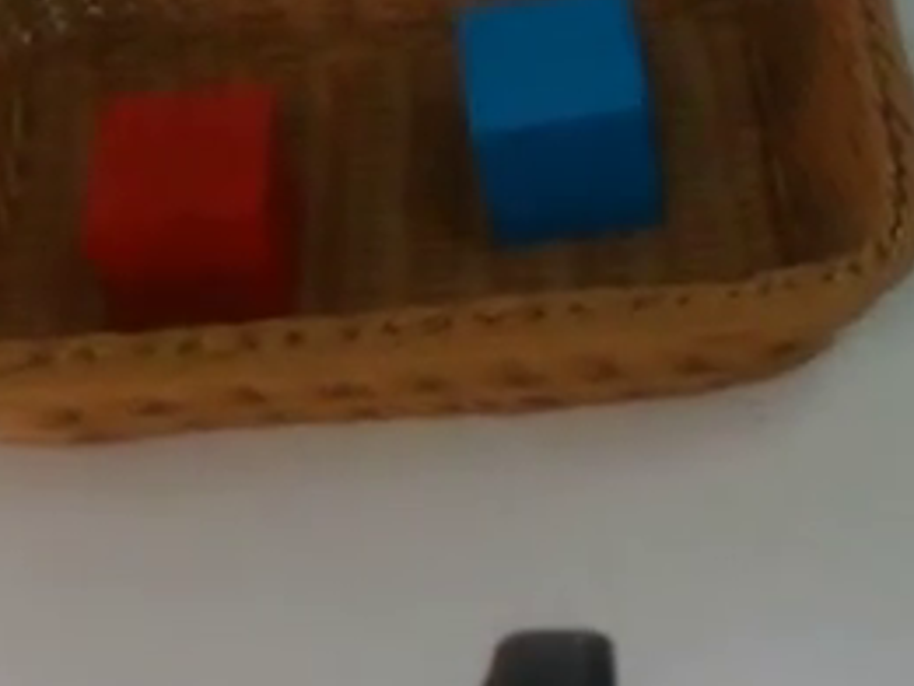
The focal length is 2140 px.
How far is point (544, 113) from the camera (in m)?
0.574
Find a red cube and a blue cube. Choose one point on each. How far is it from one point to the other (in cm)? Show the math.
Red cube: at (190, 225), depth ≈ 56.0 cm
Blue cube: at (548, 61), depth ≈ 58.8 cm
Difference across the image ≈ 10.3 cm
Depth difference = 58.8 - 56.0 = 2.8 cm
Distance = √(difference across the image² + depth difference²) = √(10.3² + 2.8²) = 10.7 cm
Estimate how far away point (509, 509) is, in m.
0.567
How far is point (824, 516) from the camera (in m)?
0.561
